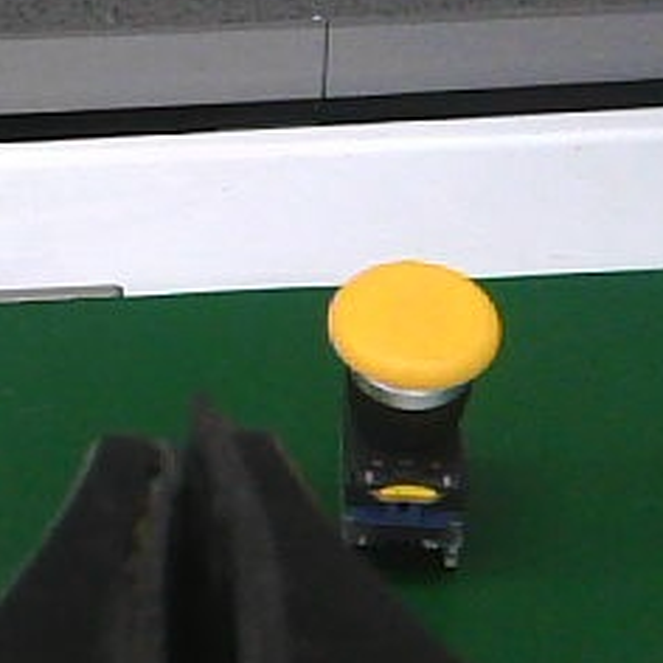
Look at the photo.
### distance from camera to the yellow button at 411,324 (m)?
Roughly 0.317 m

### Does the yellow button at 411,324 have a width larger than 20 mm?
Yes

